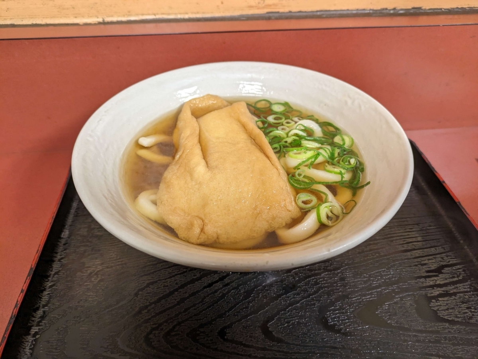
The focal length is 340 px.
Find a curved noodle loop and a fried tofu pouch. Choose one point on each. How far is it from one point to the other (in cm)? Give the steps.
Curved noodle loop: pixel (148, 205), depth ≈ 20.8 cm
Fried tofu pouch: pixel (222, 176), depth ≈ 20.2 cm
Difference across the image ≈ 4.9 cm
Depth difference = 20.8 - 20.2 = 0.6 cm
Total distance = √(difference across the image² + depth difference²) = √(4.9² + 0.6²) = 4.9 cm
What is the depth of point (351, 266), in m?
0.200
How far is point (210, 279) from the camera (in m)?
0.195
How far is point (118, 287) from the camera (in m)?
0.190
